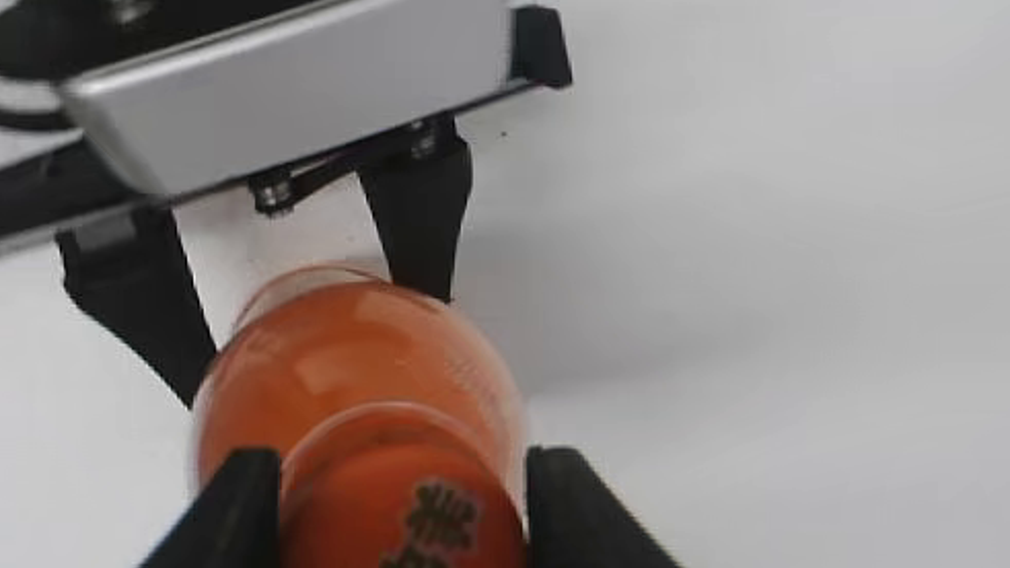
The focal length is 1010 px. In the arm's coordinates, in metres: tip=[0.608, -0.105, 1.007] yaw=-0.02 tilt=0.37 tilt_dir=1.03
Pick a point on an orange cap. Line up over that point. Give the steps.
Orange cap: at (404, 542)
Where the gripper would land: (406, 532)
Gap right in the image ≈ -0.002 m
Gap up in the image ≈ 0.002 m
Image right, in the arm's axes = (cos(yaw), sin(yaw)) = (cos(-0.02), sin(-0.02)) = (1.000, -0.020)
Image up, in the arm's axes = (-sin(yaw), cos(yaw)) = (0.020, 1.000)
Move = gap right × image right + gap up × image up = -0.002 × (1.000, -0.020) + 0.002 × (0.020, 1.000) = (-0.002, 0.002) m
Goal = tip + move = (0.608, -0.105) + (-0.002, 0.002) = (0.606, -0.103) m
Length of the move = √((-0.002)² + 0.002²) = 0.003 m
Lined up to begin with (within 0.02 m)? 0.003 < 0.02, so yes
